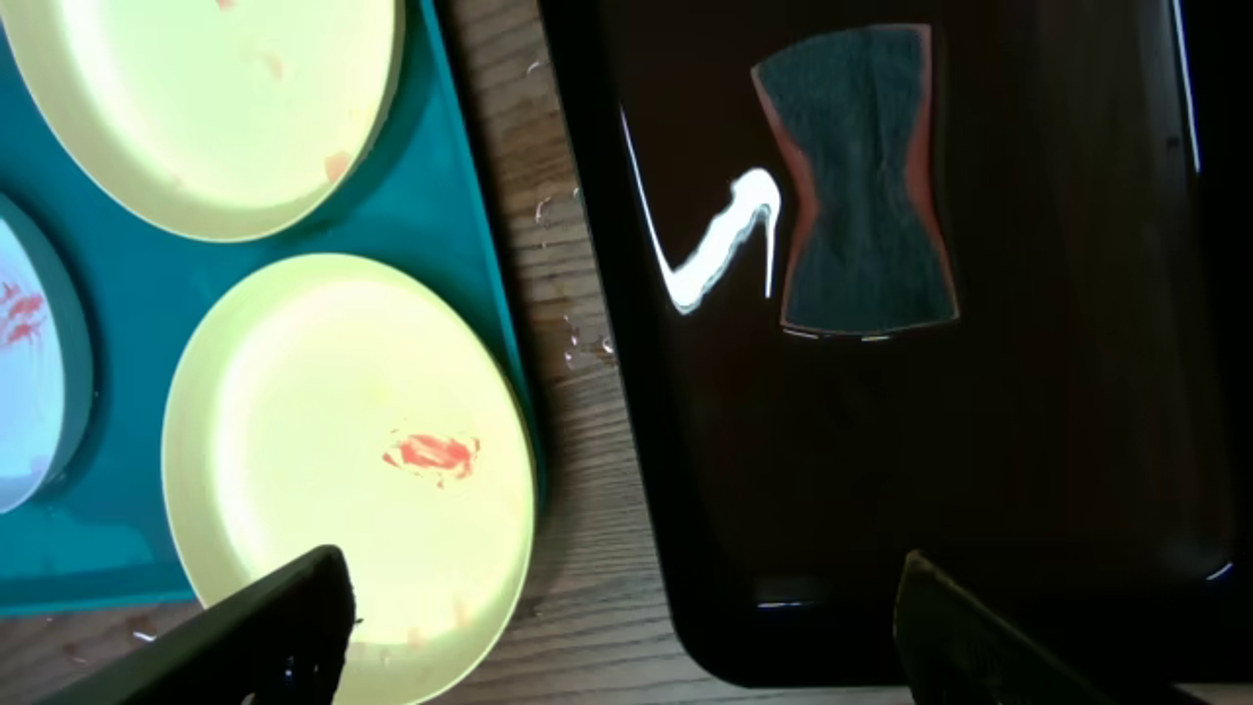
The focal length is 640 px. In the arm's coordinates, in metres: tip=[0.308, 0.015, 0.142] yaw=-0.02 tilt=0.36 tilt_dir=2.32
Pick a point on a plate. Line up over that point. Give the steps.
Plate: pixel (345, 443)
Where the gripper would land: (722, 378)
Error right in the image ≈ -0.162 m
Error up in the image ≈ -0.039 m
Image right, in the arm's axes = (cos(yaw), sin(yaw)) = (cos(-0.02), sin(-0.02)) = (1.000, -0.020)
Image up, in the arm's axes = (-sin(yaw), cos(yaw)) = (0.020, 1.000)
Move = error right * image right + error up * image up = -0.162 * (1.000, -0.020) + (-0.039) * (0.020, 1.000) = (-0.163, -0.036) m
Goal = tip + move = (0.308, 0.015) + (-0.163, -0.036) = (0.145, -0.021) m
Length of the move = sqrt((-0.163)^2 + (-0.036)^2) = 0.167 m
Lined up already (within 0.02 m)? 0.167 >= 0.02, so no
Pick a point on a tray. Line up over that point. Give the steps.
Tray: pixel (89, 559)
Where the gripper would land: (722, 378)
Error right in the image ≈ -0.348 m
Error up in the image ≈ -0.128 m
Image right, in the arm's axes = (cos(yaw), sin(yaw)) = (cos(-0.02), sin(-0.02)) = (1.000, -0.020)
Image up, in the arm's axes = (-sin(yaw), cos(yaw)) = (0.020, 1.000)
Move = error right * image right + error up * image up = -0.348 * (1.000, -0.020) + (-0.128) * (0.020, 1.000) = (-0.351, -0.121) m
Goal = tip + move = (0.308, 0.015) + (-0.351, -0.121) = (-0.043, -0.106) m
Length of the move = sqrt((-0.351)^2 + (-0.121)^2) = 0.371 m
Lined up already (within 0.02 m)? 0.371 >= 0.02, so no
